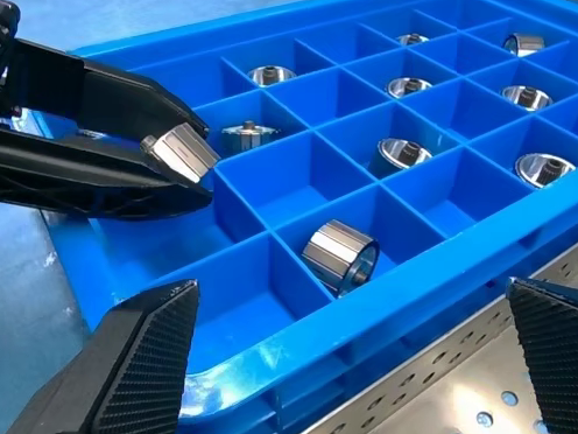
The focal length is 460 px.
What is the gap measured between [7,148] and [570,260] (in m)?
0.208

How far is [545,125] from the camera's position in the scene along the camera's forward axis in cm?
23.4

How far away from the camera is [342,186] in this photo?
23.0 cm

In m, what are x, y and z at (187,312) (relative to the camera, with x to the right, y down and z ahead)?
(-0.021, 0.020, 0.096)

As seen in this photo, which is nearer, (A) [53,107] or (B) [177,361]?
(B) [177,361]

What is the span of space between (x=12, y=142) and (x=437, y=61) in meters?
0.267

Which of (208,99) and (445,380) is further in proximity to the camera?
(208,99)

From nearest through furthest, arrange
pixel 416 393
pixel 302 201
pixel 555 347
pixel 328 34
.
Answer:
pixel 555 347 → pixel 416 393 → pixel 302 201 → pixel 328 34

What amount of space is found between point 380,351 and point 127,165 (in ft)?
0.354

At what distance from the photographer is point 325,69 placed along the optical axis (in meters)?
0.280

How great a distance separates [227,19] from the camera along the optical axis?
28.8 centimetres

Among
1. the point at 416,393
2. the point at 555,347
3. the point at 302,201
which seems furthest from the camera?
the point at 302,201

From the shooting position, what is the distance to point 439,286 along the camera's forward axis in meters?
0.144

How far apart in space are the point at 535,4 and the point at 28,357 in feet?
1.229

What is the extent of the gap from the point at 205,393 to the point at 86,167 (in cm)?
8.5

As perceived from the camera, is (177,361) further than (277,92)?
No

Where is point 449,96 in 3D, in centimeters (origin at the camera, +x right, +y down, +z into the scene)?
(9.4, -7.1, 27.2)

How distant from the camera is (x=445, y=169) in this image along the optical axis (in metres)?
0.225

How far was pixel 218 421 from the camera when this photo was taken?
120 millimetres

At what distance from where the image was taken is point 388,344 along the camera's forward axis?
0.156 meters

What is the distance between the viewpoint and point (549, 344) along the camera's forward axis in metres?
0.086

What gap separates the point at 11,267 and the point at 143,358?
196mm

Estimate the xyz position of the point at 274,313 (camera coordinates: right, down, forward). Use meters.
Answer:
(-0.006, 0.042, 0.199)
